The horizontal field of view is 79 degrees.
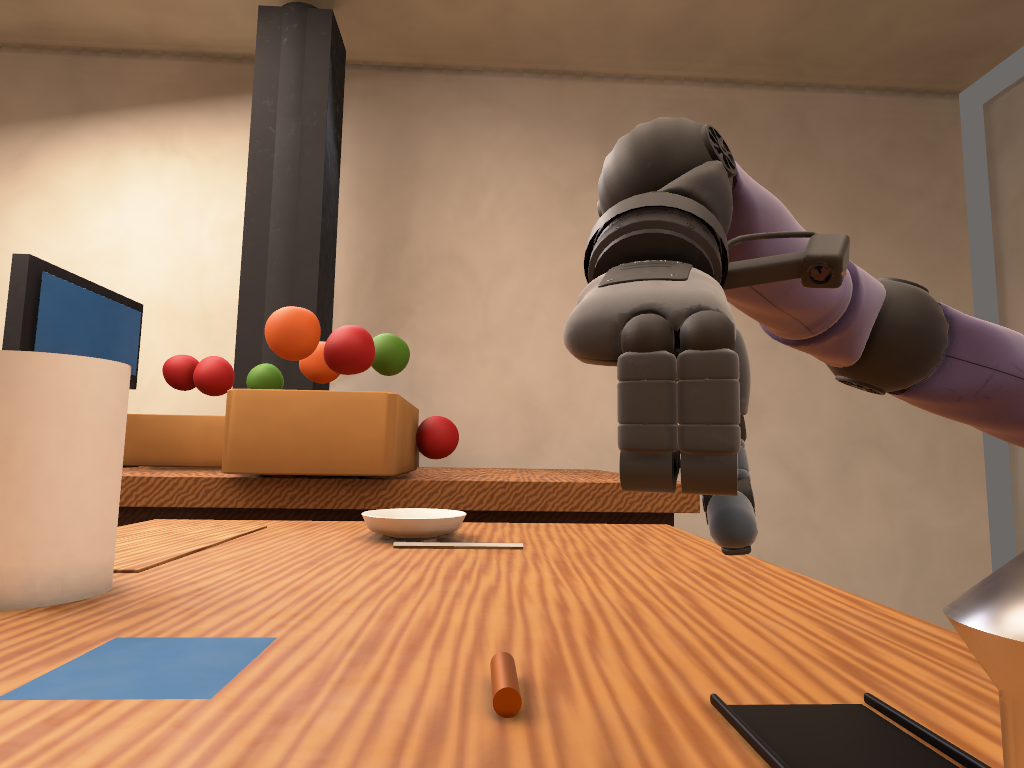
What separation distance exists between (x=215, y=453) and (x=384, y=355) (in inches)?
28.72

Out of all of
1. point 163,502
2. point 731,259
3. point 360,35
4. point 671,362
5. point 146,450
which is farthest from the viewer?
point 360,35

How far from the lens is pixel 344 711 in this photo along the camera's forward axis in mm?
386

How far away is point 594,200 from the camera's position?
3.523 metres

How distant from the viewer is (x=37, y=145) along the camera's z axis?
3.378m

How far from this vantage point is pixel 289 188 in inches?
108.55

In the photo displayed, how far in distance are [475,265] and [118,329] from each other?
1773 mm

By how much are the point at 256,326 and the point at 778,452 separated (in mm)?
2766

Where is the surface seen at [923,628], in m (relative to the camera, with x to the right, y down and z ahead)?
(0.400, 0.238, 0.599)

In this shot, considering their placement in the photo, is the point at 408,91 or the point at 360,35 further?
the point at 408,91

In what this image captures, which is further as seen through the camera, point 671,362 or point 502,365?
point 502,365

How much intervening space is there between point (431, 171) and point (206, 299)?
1.419 m

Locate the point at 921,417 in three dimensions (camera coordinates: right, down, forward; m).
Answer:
(2.317, 0.190, 3.488)

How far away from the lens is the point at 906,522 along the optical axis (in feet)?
11.203

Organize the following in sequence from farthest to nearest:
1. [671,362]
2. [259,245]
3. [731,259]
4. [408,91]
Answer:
1. [408,91]
2. [259,245]
3. [731,259]
4. [671,362]

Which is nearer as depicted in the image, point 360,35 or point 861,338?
point 861,338

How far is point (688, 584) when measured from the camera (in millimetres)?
789

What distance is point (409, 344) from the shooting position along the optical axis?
11.058ft

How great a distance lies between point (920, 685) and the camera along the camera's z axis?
44.7cm

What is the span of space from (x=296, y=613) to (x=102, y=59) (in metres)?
4.070

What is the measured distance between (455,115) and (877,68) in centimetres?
241.1

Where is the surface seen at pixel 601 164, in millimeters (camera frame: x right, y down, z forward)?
(516, -1264, 3550)

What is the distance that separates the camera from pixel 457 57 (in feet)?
11.353
